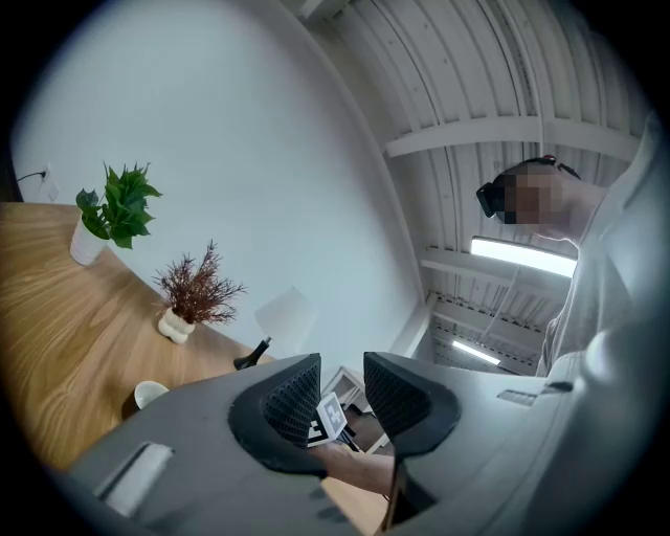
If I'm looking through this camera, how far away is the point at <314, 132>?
104.7 centimeters.
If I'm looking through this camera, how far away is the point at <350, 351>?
180.4 centimeters.
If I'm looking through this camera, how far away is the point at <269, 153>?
90.7 centimeters.
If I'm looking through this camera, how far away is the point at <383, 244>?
180.4 centimeters.
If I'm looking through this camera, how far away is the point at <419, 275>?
233.4 centimeters.
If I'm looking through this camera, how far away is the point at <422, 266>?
234.8 centimeters.
